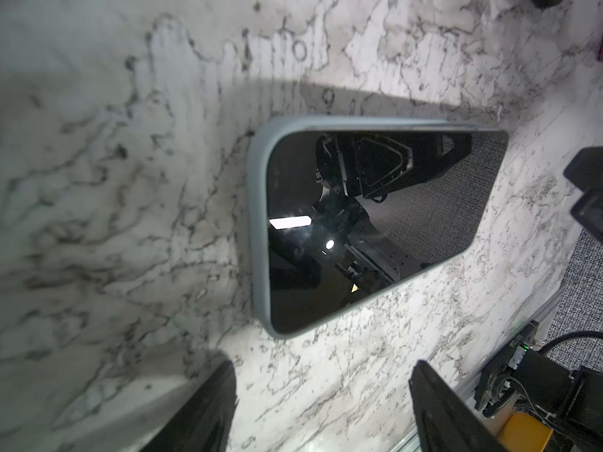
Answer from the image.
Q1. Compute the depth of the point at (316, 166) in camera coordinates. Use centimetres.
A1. 7.9 cm

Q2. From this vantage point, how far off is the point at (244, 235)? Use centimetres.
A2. 8.6 cm

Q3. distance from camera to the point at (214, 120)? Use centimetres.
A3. 7.3 cm

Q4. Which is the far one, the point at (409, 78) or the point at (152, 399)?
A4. the point at (409, 78)

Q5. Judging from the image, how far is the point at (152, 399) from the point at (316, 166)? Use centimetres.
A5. 8.8 cm

